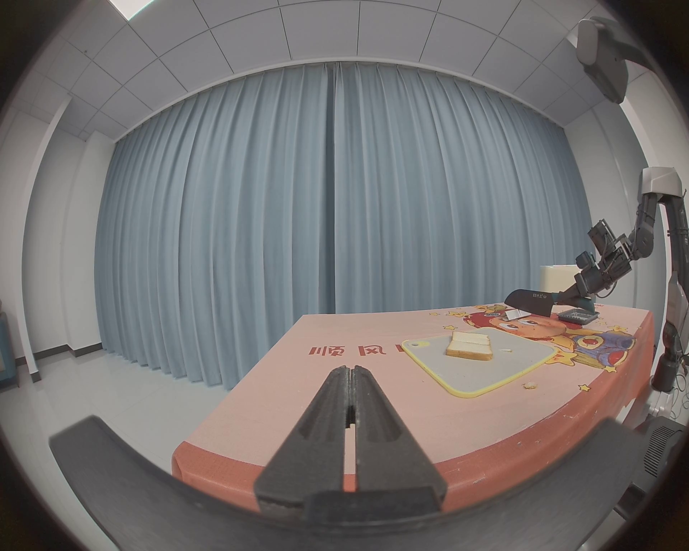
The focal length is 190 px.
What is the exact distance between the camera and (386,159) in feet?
3.788

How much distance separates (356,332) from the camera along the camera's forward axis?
18.03 inches

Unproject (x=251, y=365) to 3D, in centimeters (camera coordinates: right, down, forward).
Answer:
(-67.1, 65.0, 118.3)

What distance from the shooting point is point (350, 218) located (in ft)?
3.834

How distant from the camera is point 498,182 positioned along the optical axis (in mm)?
1152

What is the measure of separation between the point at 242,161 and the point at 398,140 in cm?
114.0

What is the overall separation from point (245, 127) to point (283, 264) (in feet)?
3.839

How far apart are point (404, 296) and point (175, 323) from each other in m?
1.749

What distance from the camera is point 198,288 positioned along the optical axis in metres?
1.160

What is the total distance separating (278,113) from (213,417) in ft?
5.825

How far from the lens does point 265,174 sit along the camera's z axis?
1130 mm

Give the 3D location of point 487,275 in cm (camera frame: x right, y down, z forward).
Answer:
(106.5, 0.1, 118.5)

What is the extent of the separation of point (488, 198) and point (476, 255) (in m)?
0.487

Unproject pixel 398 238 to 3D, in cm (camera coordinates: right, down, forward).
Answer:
(34.4, -23.8, 115.0)

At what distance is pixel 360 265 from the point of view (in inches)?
46.08

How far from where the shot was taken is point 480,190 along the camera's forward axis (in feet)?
3.795

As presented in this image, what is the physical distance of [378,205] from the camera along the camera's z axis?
3.856 feet

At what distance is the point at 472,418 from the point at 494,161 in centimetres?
187.7
